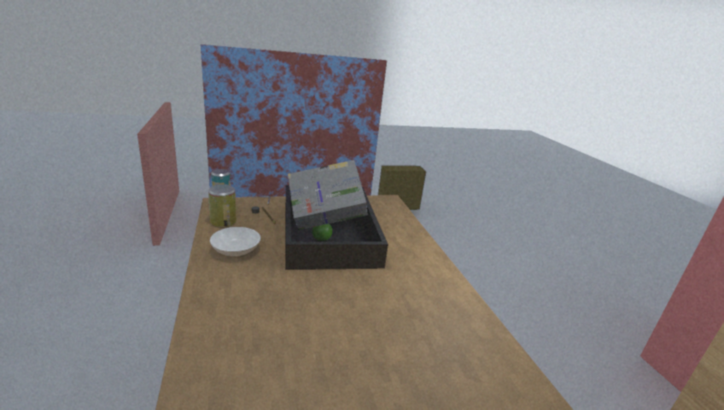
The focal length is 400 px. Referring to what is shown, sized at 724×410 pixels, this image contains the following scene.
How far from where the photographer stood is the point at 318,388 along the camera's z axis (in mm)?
694

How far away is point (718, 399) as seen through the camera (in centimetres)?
100.3

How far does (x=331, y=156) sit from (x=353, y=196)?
27.43 inches

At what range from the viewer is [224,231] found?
1087 mm

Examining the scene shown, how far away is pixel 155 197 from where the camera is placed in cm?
236.0

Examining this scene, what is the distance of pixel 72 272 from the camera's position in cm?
213.5

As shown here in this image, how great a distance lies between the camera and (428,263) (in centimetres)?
110.0

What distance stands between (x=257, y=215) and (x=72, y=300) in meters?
1.35

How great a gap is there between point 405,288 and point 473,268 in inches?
67.44

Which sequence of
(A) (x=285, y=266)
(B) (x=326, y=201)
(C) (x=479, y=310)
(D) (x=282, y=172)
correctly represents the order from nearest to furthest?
(C) (x=479, y=310) → (A) (x=285, y=266) → (B) (x=326, y=201) → (D) (x=282, y=172)

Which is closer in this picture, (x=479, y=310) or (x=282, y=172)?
(x=479, y=310)

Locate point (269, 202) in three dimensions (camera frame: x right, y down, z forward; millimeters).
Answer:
(-314, -10, 1347)

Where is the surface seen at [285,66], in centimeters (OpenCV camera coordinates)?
(-29.8, -54.1, 154.9)

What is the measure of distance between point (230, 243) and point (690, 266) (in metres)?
1.93

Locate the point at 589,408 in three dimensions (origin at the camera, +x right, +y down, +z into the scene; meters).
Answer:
(0.954, 0.854, 1.666)

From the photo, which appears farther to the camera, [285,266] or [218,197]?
[218,197]

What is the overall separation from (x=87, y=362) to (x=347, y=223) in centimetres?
127.7

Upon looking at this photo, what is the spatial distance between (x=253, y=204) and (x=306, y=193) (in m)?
0.30

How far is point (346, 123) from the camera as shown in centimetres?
171.0

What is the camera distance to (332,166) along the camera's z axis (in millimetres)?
1170

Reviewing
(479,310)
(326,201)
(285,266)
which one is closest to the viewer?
(479,310)

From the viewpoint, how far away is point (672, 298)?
5.979ft
